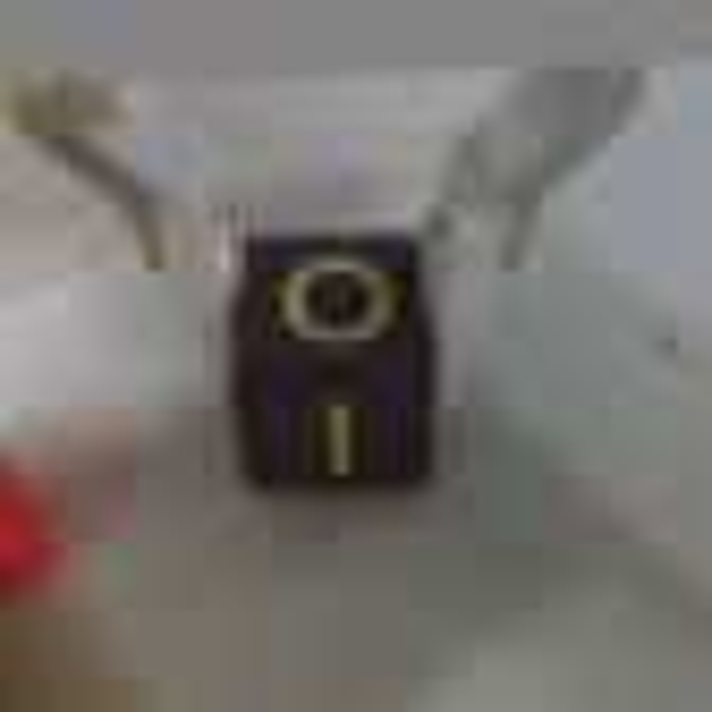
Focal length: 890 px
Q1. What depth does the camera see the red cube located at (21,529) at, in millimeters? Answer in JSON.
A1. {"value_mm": 148}

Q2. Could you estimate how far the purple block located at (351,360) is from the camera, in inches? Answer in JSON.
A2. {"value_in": 6.2}

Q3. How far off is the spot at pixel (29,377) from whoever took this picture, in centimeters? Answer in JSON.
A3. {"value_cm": 19.1}

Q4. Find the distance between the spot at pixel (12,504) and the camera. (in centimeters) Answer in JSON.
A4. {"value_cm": 14.3}

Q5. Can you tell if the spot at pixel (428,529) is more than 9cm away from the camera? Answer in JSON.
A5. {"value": true}

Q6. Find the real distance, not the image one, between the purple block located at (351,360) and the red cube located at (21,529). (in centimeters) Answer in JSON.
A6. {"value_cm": 6.2}

